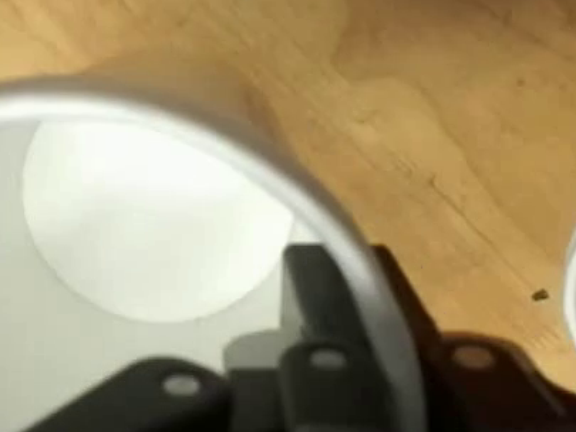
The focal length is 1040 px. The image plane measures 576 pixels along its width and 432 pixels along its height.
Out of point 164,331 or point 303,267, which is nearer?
point 303,267

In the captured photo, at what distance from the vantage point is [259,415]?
125mm

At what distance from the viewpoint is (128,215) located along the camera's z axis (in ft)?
0.74

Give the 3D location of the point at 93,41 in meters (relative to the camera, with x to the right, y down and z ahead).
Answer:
(-0.075, -0.067, 0.392)

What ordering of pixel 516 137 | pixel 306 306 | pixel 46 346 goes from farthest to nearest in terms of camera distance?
pixel 516 137, pixel 46 346, pixel 306 306

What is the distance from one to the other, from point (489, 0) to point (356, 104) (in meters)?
0.06

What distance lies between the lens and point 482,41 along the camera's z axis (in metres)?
0.36

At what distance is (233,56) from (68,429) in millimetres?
283

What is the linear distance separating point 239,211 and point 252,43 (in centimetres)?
16.4

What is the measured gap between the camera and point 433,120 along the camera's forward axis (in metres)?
0.38

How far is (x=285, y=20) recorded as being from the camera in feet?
1.21

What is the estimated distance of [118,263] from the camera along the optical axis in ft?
0.75

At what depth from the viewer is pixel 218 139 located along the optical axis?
0.429ft

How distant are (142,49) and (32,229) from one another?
0.18 m

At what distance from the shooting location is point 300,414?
4.48 inches

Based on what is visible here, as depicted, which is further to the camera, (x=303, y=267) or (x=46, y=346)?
(x=46, y=346)

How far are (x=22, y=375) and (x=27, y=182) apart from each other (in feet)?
0.14

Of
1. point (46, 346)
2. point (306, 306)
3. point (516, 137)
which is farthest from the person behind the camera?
point (516, 137)

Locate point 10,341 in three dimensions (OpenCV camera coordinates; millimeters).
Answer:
(-57, 26, 210)

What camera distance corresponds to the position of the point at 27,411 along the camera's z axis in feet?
0.67

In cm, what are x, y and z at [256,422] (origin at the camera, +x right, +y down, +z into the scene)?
(-0.4, 2.4, 12.4)

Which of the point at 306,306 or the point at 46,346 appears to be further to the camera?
the point at 46,346
